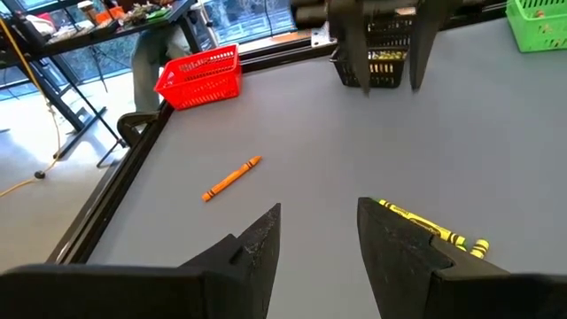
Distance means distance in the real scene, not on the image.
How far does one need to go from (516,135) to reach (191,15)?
88.05 inches

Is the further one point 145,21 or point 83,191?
point 83,191

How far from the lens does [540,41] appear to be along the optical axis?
0.392 m

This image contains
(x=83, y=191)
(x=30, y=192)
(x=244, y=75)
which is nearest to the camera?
(x=244, y=75)

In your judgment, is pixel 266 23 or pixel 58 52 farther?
pixel 266 23

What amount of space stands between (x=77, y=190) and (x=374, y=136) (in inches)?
86.34

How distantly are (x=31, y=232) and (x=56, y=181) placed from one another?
19.32 inches

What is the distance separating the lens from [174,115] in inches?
20.86

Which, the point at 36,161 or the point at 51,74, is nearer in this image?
the point at 36,161

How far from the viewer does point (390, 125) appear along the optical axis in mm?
369

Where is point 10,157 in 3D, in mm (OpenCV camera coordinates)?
(-2486, -46, 2557)

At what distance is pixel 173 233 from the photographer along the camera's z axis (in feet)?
1.059

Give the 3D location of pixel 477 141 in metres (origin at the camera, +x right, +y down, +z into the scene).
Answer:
(0.213, -0.023, 0.315)

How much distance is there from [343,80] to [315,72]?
0.278ft

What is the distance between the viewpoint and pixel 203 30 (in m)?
2.178

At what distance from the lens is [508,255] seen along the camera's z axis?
0.223 m

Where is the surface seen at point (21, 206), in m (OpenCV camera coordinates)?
(-1.816, 0.306, 1.949)

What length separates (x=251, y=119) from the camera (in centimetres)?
45.9

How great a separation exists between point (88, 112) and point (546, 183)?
10.877ft

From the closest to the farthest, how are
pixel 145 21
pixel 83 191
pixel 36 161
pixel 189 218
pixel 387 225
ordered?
pixel 387 225 < pixel 189 218 < pixel 145 21 < pixel 83 191 < pixel 36 161

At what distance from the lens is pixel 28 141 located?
2.715 m

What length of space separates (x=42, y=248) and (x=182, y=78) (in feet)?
5.455

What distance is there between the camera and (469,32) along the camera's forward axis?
0.497 metres
